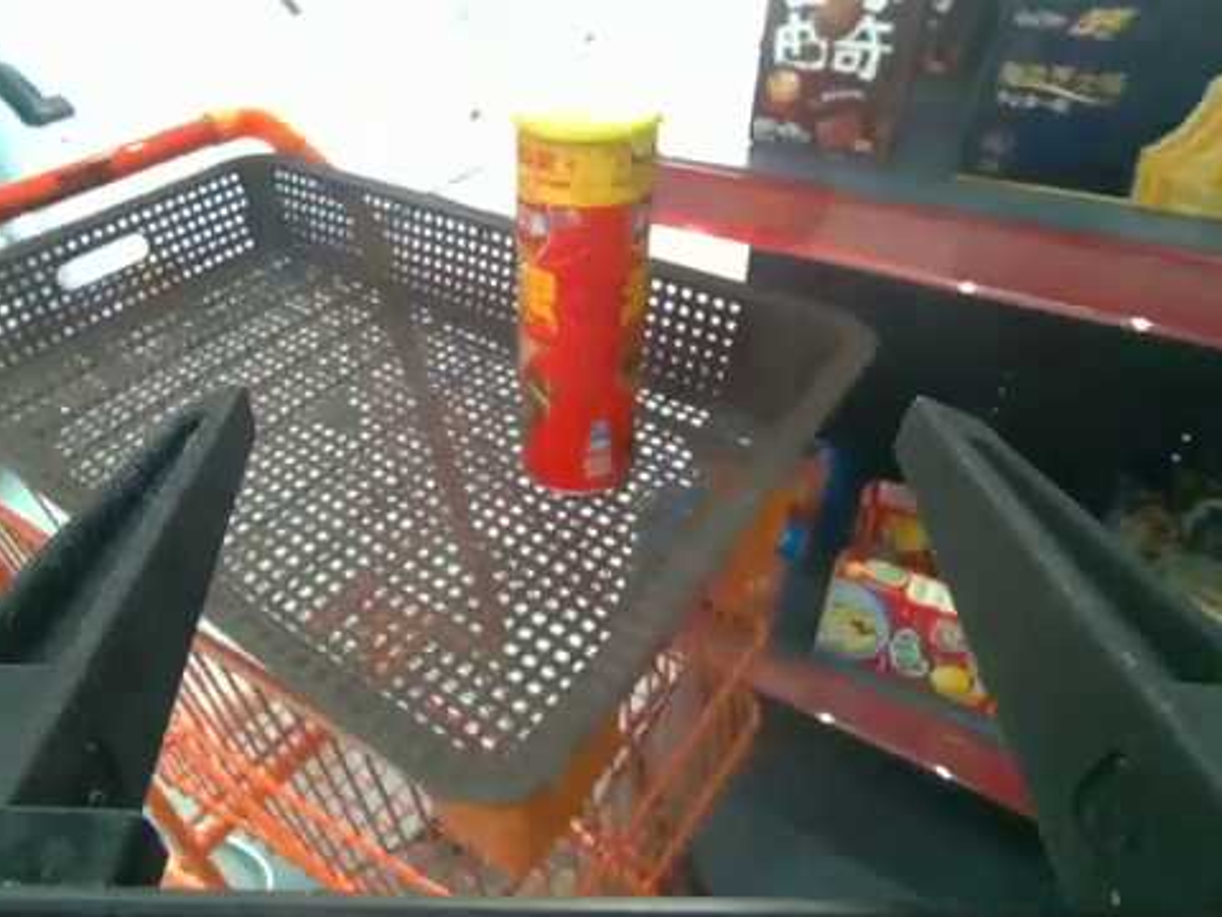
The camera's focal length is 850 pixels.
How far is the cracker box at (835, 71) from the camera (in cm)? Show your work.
True size ≈ 8.7 cm
Opposite edges: (761, 63), (908, 79)
Size in the image = √((908 − 761)² + (79 − 63)²) = 148 px
Depth = focal length × true size / size in the image = 850 × 8.7 / 148 = 50.0 cm
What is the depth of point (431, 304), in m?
0.634
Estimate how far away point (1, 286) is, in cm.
57.0
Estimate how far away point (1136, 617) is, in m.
0.087
